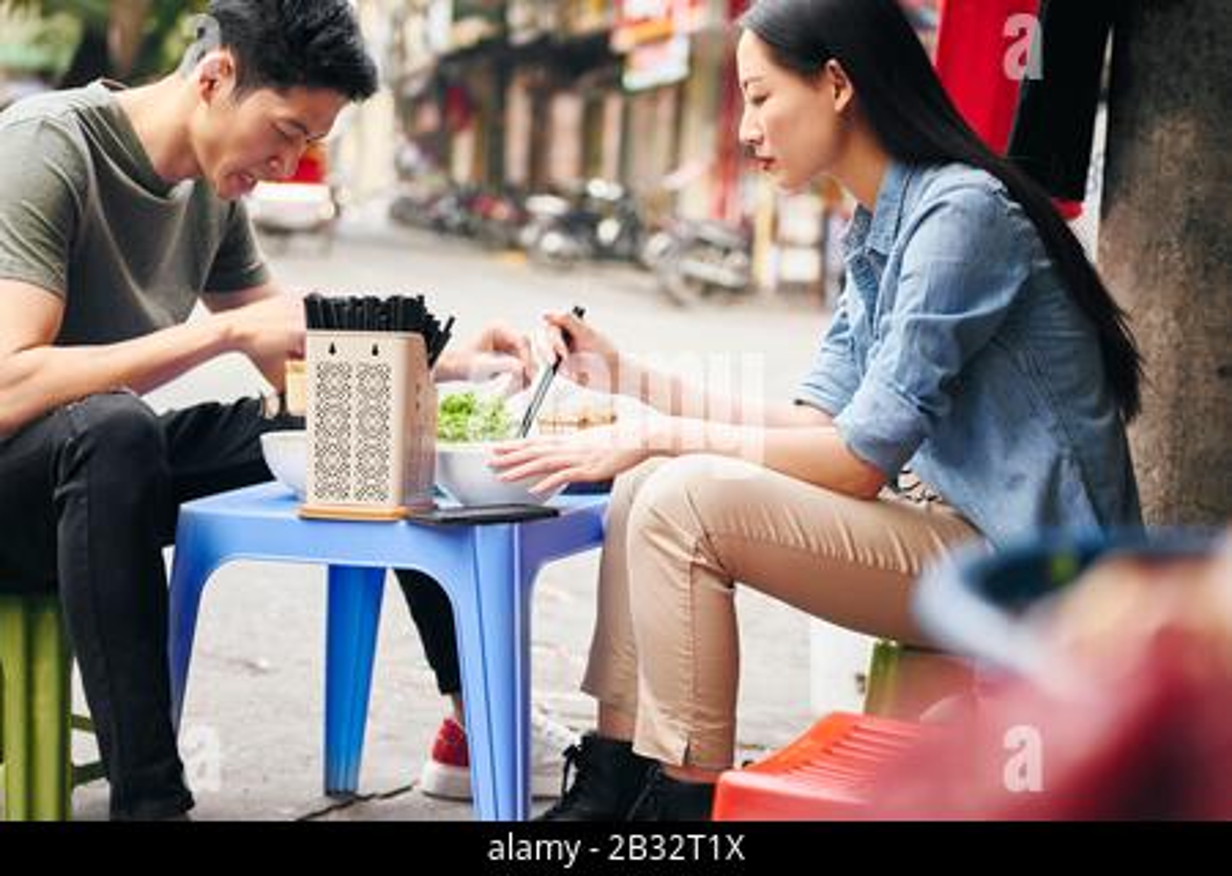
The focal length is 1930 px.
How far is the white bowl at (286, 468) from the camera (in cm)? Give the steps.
Opposite edges: (295, 429), (300, 500)
Actual size ≈ 10.6 cm
Size in pixels = sqrt((300 - 295)^2 + (500 - 429)^2) = 71 px
Depth = focal length * actual size / size in pixels = 1930 * 10.6 / 71 = 288.1 cm
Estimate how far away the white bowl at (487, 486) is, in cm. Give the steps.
Opposite edges: (443, 492), (555, 492)
Actual size ≈ 16.3 cm
Size in pixels = 555 - 443 = 112 px
Depth = focal length * actual size / size in pixels = 1930 * 16.3 / 112 = 280.9 cm
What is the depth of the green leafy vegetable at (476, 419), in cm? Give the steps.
Opposite edges: (437, 422), (515, 422)
Actual size ≈ 11.8 cm
Size in pixels = 515 - 437 = 78 px
Depth = focal length * actual size / size in pixels = 1930 * 11.8 / 78 = 292.0 cm
